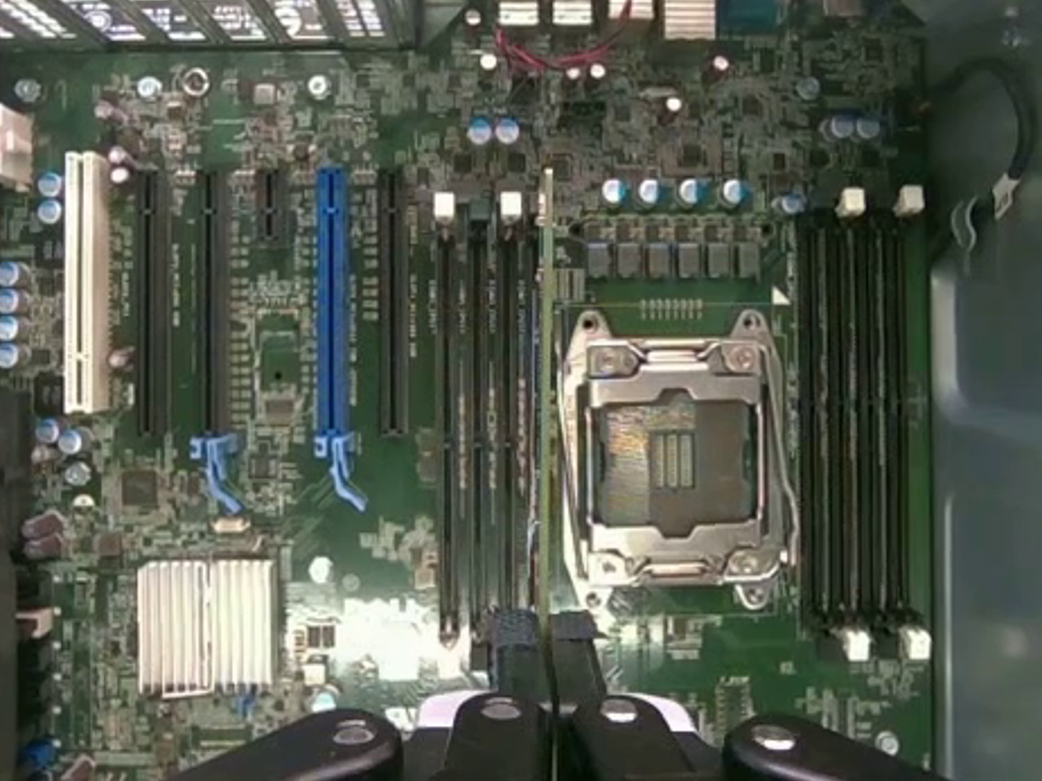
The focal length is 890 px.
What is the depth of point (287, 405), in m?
0.306
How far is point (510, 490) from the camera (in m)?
0.305
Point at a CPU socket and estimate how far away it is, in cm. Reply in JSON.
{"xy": [675, 472], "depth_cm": 30.6}
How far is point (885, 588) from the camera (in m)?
0.307
